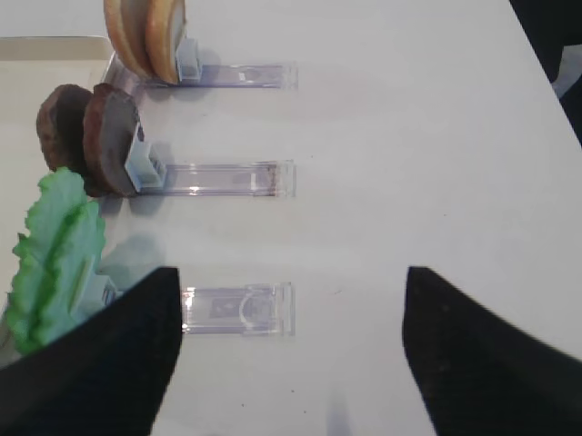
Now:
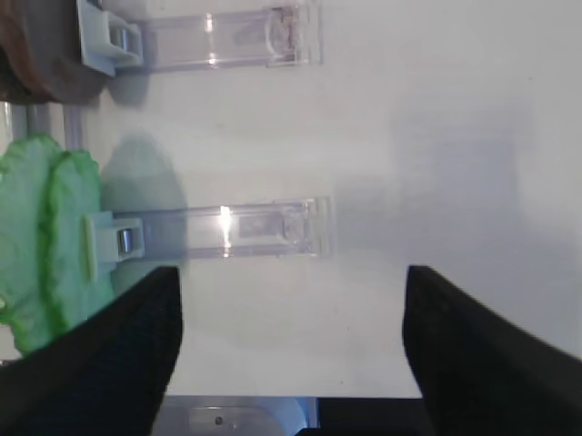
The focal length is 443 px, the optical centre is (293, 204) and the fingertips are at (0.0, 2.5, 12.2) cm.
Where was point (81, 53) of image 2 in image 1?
[126, 159]
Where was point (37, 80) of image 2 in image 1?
[97, 152]
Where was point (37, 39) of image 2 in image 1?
[107, 131]
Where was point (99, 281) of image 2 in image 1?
[76, 315]
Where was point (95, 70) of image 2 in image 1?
[129, 178]
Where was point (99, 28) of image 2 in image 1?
[143, 148]
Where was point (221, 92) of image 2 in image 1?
[216, 209]
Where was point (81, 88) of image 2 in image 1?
[118, 179]
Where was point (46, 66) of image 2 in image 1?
[105, 148]
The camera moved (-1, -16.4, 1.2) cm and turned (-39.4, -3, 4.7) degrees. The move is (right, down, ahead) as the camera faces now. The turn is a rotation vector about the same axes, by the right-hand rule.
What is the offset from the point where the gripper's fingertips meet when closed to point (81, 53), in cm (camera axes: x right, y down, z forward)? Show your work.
Match in image 1: (126, 159)
Lens distortion: small
Corrected for the turn = (126, 159) rotated by (39.4, 3, -4.7) degrees = (74, -213)
Parallax in y = -213 - 53 = -266 px
Pixels from centre = -213 - 204 = -417 px
Depth = (focal length * move down - pixels from centre * move ahead) / parallax = (443 * (-16.4) - (-417) * 1.2) / (-266) = (-7265.2 - (-500.4)) / (-266) = -6764.8 / (-266) = 25.4 cm
Right of the camera = (x - centre x) * depth / focal length = (81 - 293) * 25.4 / 443 = -12.2 cm
Down from the camera = (y - centre y) * depth / focal length = (53 - 204) * 25.4 / 443 = -8.7 cm
From the fingertips = (right, down, depth) - fingertips = (-12.2, -8.7, 25.4) - (0.0, 2.5, 12.2) = (-12.2, -11.2, 13.2) cm
Between the fingers? no
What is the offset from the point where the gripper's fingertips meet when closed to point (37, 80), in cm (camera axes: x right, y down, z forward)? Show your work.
Match in image 1: (97, 152)
Lens distortion: small
Corrected for the turn = (97, 152) rotated by (39.4, 3, -4.7) degrees = (32, -221)
Parallax in y = -221 - 80 = -301 px
Pixels from centre = -221 - 204 = -425 px
Depth = (focal length * move down - pixels from centre * move ahead) / parallax = (443 * (-16.4) - (-425) * 1.2) / (-301) = (-7265.2 - (-510)) / (-301) = -6755.2 / (-301) = 22.4 cm
Right of the camera = (x - centre x) * depth / focal length = (37 - 293) * 22.4 / 443 = -12.9 cm
Down from the camera = (y - centre y) * depth / focal length = (80 - 204) * 22.4 / 443 = -6.3 cm
From the fingertips = (right, down, depth) - fingertips = (-12.9, -6.3, 22.4) - (0.0, 2.5, 12.2) = (-12.9, -8.8, 10.2) cm
Between the fingers? no
